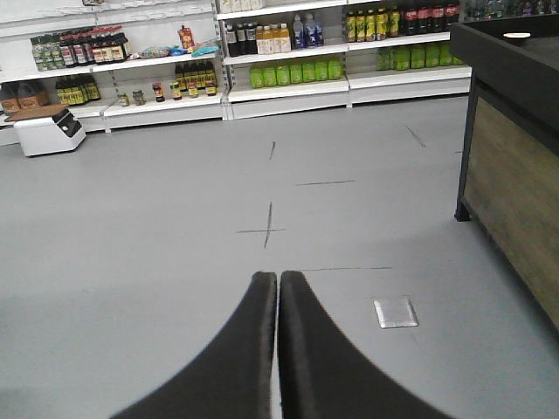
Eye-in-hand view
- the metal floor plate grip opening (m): 0.12
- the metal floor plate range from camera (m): 1.39
